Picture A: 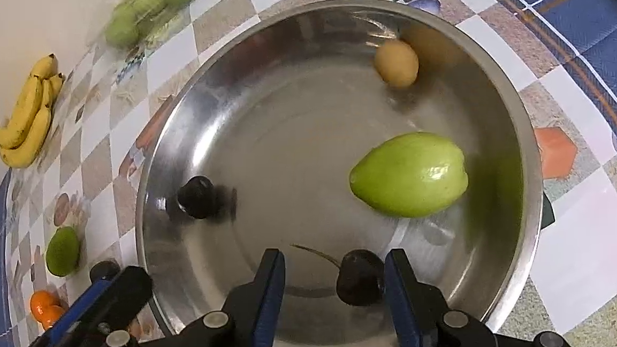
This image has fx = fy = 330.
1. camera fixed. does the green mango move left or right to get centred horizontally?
left
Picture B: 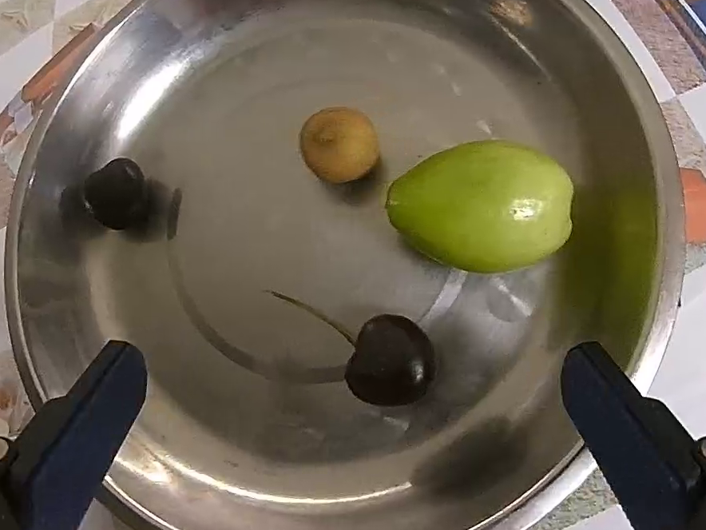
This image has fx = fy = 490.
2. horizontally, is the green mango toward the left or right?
right
